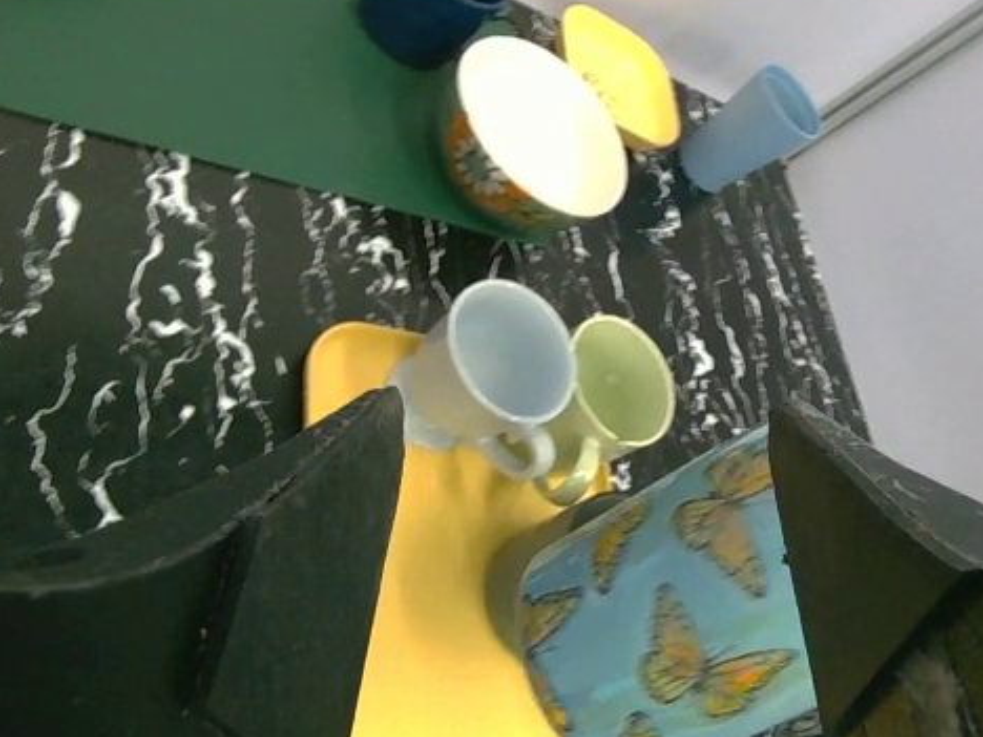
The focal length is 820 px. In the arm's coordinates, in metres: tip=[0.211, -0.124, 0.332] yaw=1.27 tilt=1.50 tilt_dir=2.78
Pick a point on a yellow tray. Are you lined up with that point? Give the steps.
Yellow tray: at (452, 729)
Where the gripper would land if it went straight down: (110, 677)
Offset right in the picture ≈ 0.173 m
Offset up in the picture ≈ -0.003 m
Picture right, in the arm's axes = (cos(yaw), sin(yaw)) = (cos(1.27), sin(1.27)) = (0.296, 0.955)
Picture up, in the arm's axes = (-sin(yaw), cos(yaw)) = (-0.955, 0.296)
Move = offset right * picture right + offset up * picture up = 0.173 * (0.296, 0.955) + (-0.003) * (-0.955, 0.296) = (0.054, 0.164) m
New position = tip + move = (0.211, -0.124) + (0.054, 0.164) = (0.265, 0.040) m
Length of the move = sqrt(0.054^2 + 0.164^2) = 0.173 m
Lined up (within 0.02 m)? 0.173 >= 0.02, so no
